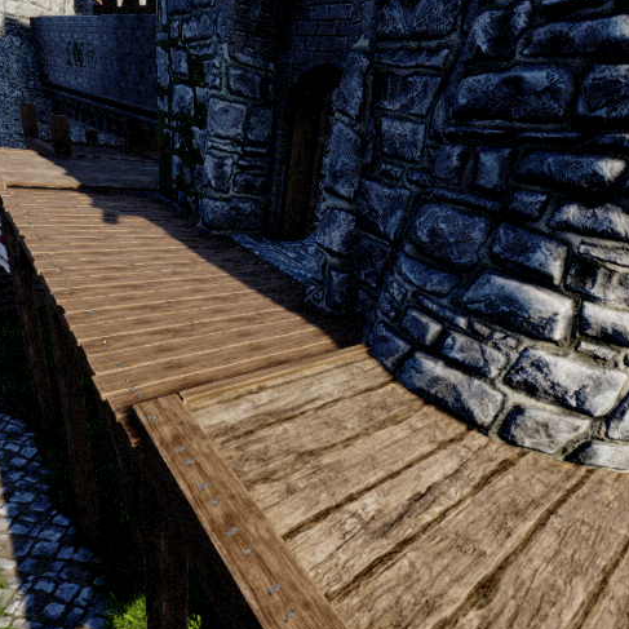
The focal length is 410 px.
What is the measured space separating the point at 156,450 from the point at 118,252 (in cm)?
436

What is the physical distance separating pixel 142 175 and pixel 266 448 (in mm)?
10561

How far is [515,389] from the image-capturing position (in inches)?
124

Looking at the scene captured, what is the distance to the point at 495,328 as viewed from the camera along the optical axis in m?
3.30

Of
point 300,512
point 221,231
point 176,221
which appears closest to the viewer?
point 300,512

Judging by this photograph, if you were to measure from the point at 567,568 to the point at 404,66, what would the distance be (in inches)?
174

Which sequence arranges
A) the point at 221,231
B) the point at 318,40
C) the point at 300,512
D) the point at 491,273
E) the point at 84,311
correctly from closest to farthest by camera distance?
1. the point at 300,512
2. the point at 491,273
3. the point at 84,311
4. the point at 318,40
5. the point at 221,231

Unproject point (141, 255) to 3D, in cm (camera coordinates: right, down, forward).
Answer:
(-250, -85, 629)

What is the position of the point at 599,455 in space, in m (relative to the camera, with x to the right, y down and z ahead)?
(2.19, 1.08, 2.96)

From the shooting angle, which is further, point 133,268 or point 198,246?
point 198,246

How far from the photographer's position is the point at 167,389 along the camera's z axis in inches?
138

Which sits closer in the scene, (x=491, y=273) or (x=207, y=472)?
(x=207, y=472)

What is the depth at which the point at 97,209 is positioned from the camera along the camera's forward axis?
26.6 feet

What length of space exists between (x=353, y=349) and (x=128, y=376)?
2058 mm

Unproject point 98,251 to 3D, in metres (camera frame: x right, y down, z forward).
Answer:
(-3.04, -0.88, 6.17)

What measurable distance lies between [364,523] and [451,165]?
3039 mm

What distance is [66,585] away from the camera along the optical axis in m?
7.43

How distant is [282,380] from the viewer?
360 centimetres

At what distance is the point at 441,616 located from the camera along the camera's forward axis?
1916mm

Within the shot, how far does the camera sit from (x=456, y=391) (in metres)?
3.39

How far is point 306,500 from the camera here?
2454mm

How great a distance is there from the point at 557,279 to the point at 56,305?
5.26 m

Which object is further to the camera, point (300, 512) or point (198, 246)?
point (198, 246)
